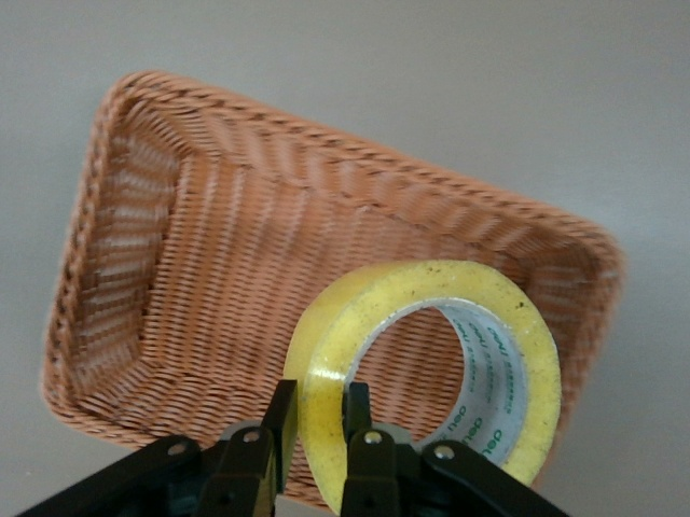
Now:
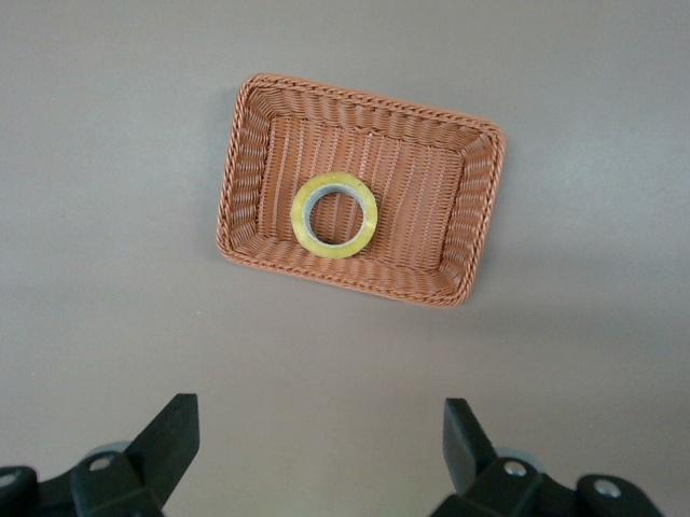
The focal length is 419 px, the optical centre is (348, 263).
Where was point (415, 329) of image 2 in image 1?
out of view
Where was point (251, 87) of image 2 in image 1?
[130, 98]
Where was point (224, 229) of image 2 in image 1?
[58, 367]
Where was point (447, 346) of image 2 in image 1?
out of view
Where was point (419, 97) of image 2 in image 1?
[462, 152]
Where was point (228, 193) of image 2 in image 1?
[67, 299]
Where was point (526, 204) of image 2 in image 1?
[620, 360]
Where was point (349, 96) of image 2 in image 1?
[331, 142]
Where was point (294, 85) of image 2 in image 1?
[220, 106]
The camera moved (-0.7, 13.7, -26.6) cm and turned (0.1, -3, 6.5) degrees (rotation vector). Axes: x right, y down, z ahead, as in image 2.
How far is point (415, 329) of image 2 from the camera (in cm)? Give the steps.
In image 1: out of view, so can't triangulate
Estimated depth ≈ 62.2 cm
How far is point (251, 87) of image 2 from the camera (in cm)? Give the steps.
In image 1: (130, 98)
Lens distortion: small
Corrected for the turn = (130, 98) rotated by (-0.1, 3, -6.5) degrees = (141, 127)
Shift in x = 141 - 251 = -110 px
Pixels from centre = 141 - 348 = -207 px
Depth = (focal length * move right - pixels from centre * move ahead) / shift = (419 * (-0.7) - (-207) * (-26.6)) / (-110) = (-293.3 - 5506.2) / (-110) = -5799.5 / (-110) = 52.7 cm
